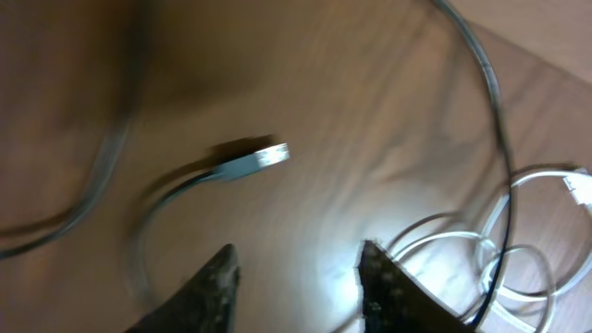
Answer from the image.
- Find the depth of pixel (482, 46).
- 19.2 cm
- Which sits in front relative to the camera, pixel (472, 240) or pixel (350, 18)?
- pixel (350, 18)
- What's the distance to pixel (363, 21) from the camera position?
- 18.3 cm
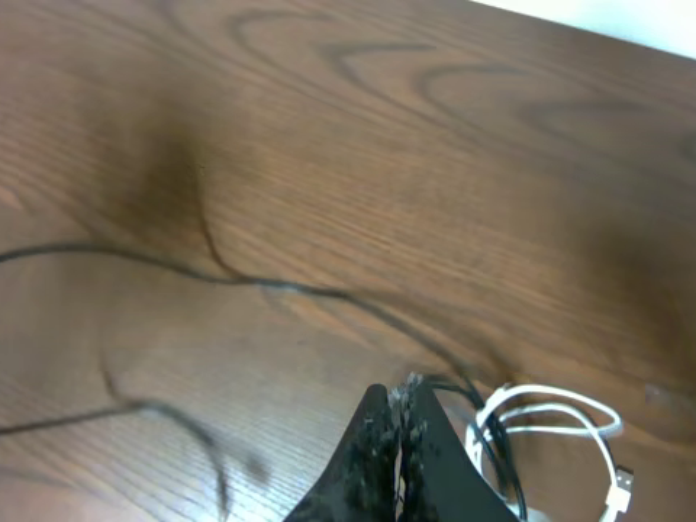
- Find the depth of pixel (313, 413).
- 36.7 cm
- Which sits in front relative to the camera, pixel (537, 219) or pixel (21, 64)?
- pixel (537, 219)
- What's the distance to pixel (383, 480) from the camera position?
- 6.2 cm
